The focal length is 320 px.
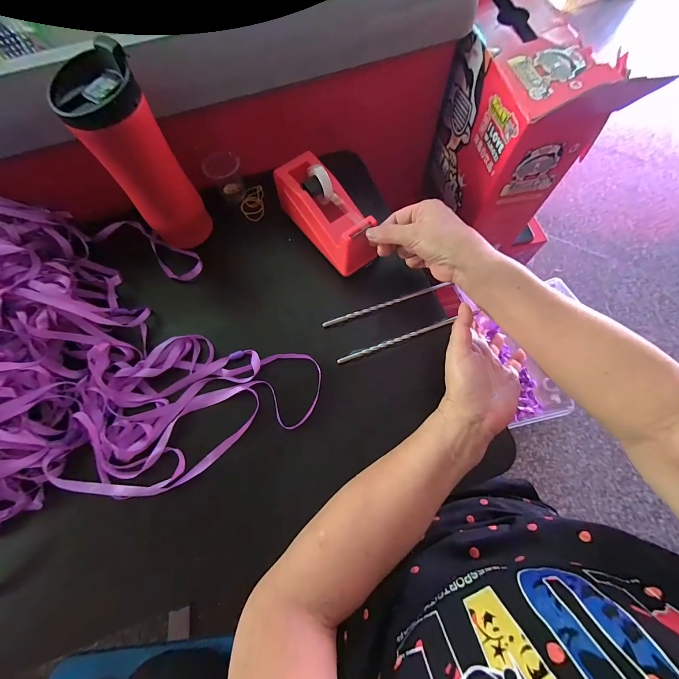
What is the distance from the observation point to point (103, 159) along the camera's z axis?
1.050ft

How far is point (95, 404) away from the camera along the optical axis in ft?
1.16

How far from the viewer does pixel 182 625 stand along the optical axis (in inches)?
36.06

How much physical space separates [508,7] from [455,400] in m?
0.52

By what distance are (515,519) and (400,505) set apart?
0.18 m

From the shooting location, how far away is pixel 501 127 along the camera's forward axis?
39.1 centimetres

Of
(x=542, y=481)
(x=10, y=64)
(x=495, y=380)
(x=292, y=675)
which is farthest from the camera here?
(x=542, y=481)

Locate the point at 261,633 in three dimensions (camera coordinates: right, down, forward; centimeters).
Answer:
(-5.5, 20.7, 22.4)

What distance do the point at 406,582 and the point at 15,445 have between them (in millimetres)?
419

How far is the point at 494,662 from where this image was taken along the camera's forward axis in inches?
8.06

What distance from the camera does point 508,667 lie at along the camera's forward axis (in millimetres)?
200

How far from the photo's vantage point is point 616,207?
143.5cm

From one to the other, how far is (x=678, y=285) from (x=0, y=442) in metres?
2.00

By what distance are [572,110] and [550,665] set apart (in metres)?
0.48

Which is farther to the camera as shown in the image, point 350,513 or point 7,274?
point 7,274

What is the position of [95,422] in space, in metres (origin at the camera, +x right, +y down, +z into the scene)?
(-0.260, 0.088, 0.338)

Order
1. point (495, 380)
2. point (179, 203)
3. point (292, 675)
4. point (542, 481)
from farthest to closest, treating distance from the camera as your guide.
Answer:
point (542, 481) > point (179, 203) > point (495, 380) > point (292, 675)

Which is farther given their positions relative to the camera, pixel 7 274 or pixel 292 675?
pixel 7 274

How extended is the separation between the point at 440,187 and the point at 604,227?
131.1cm

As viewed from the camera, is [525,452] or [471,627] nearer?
[471,627]

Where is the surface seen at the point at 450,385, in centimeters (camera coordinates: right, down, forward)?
(10.7, 4.4, 30.6)

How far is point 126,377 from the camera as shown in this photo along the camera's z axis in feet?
1.18

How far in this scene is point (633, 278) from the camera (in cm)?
129.2
